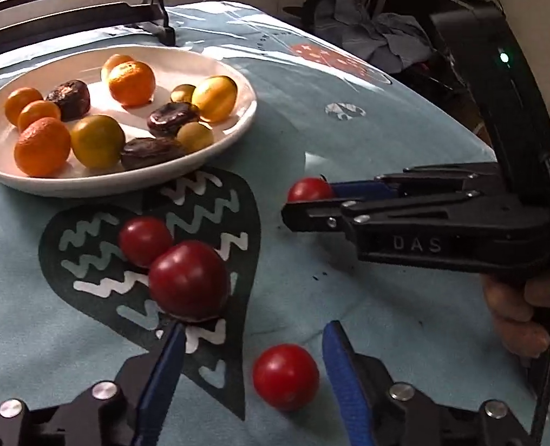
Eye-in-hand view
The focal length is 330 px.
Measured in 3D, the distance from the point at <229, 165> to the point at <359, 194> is 0.103m.
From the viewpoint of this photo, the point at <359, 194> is 0.205m away.
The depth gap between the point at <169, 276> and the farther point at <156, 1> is 0.282m.
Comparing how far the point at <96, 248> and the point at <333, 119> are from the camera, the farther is the point at <333, 119>.
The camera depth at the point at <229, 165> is 0.252m.
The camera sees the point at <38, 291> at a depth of 0.147m.
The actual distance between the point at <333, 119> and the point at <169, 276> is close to 0.259m.
